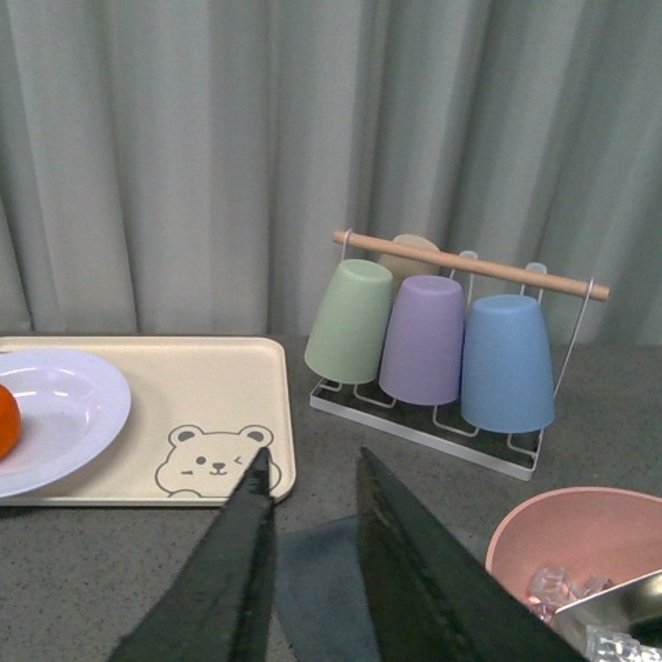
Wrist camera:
Prompt: How far forward until the jaws are level with the pink bowl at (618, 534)?
Response: Something like 0.186m.

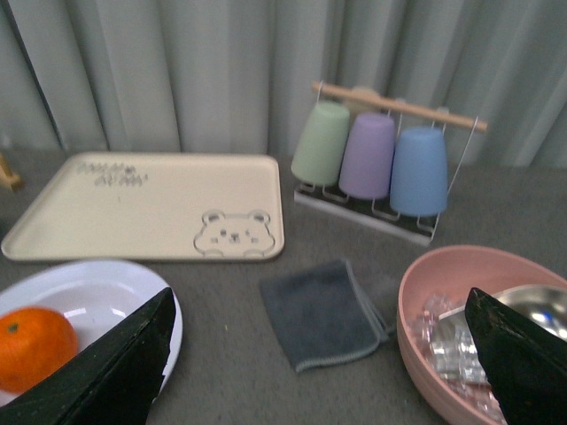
Prompt: How far forward until the jaws are level with the pink bowl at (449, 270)?
Response: Something like 0.243m.

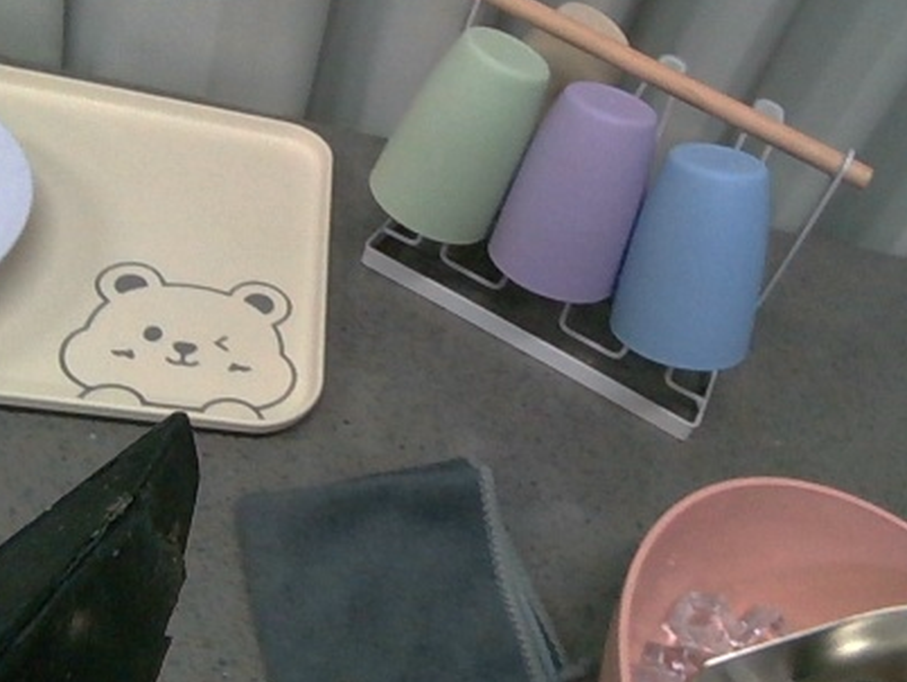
Prompt: How far forward until the jaws are level with the pink bowl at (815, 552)?
Response: Something like 0.205m.

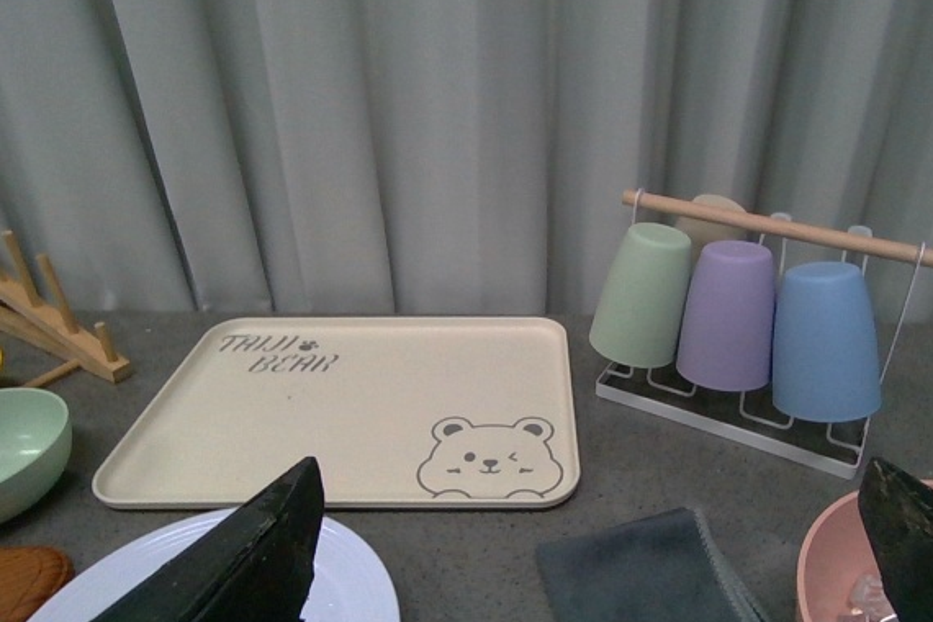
Prompt: How far forward until the jaws are level with the pink bowl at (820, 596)?
Response: Something like 0.174m.

